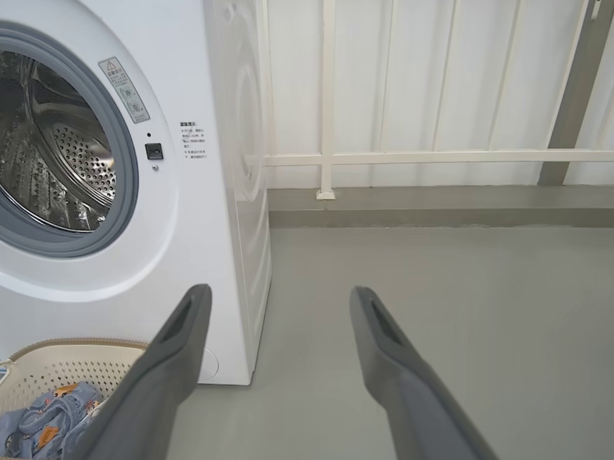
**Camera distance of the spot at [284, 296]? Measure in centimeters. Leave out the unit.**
92.8

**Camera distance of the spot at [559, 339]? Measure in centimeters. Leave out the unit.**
78.8

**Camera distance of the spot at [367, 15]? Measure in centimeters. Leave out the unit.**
117.1

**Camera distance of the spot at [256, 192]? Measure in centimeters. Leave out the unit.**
72.9

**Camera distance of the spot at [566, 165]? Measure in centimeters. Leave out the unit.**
138.6

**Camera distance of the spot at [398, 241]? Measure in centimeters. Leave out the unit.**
120.9

